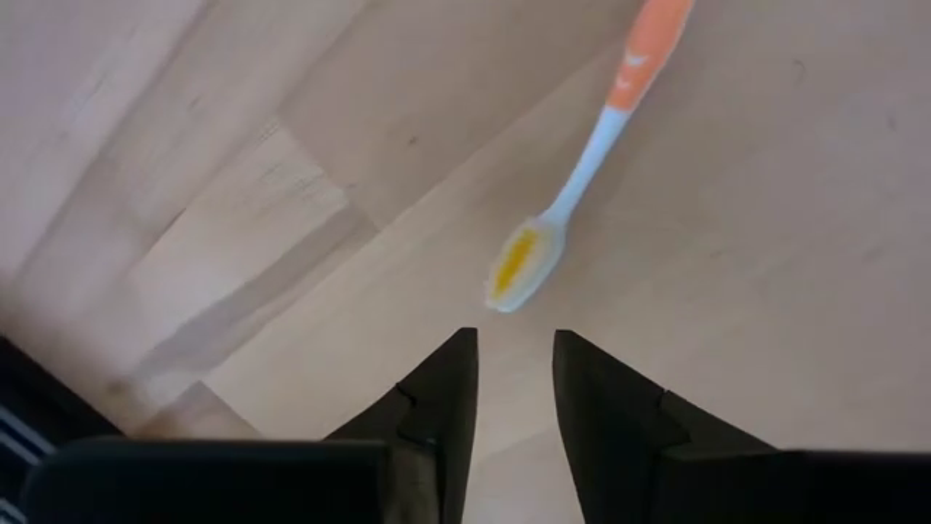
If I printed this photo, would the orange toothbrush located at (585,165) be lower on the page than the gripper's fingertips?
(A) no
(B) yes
A
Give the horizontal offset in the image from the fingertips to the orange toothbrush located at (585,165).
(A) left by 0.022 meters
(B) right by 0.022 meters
B
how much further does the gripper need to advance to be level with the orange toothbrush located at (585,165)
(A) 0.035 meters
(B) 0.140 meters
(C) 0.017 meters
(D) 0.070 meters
A
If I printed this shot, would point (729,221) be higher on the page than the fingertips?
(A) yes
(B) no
A
